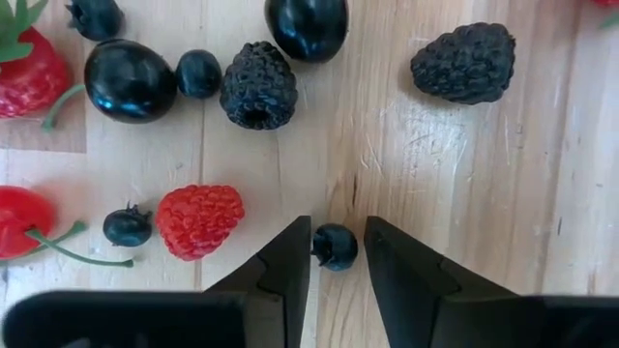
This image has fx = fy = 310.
Question: Compared with the spot at (261, 302), is the small blueberry near (335, 246) closer to the camera? Format: JSON
Answer: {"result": false}

Question: Estimate the distance between the camera and the raspberry near (198, 221). [inches] Roughly is fine. Format: JSON
Answer: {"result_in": 4}

Question: I'd like to know the distance between the small blueberry near (335, 246) and the blackberry near (256, 85). [inches] Roughly is fine. Format: JSON
Answer: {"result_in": 2}

Question: Would the spot at (315, 273) be farther from the viewpoint than the blackberry near (256, 85)? Format: JSON
Answer: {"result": true}

Question: Is the spot at (292, 22) or is the spot at (509, 287) the farther one from the camera? Format: JSON
Answer: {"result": "spot at (509, 287)"}

Question: How far off is the spot at (102, 150) from whoever took this picture, in inches? Roughly is fine. Format: JSON
Answer: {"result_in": 4}

